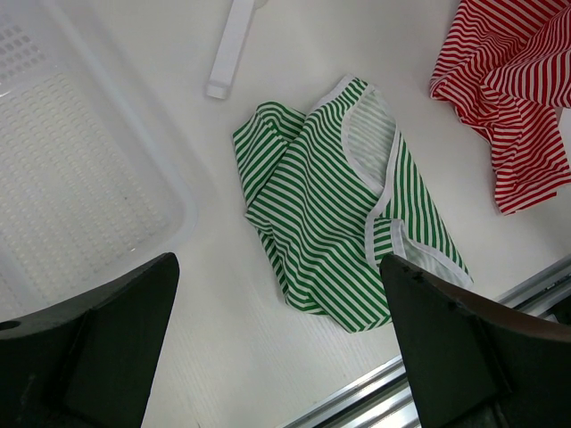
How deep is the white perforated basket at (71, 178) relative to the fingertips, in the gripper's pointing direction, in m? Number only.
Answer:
0.239
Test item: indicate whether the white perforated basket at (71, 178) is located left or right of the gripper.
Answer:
left
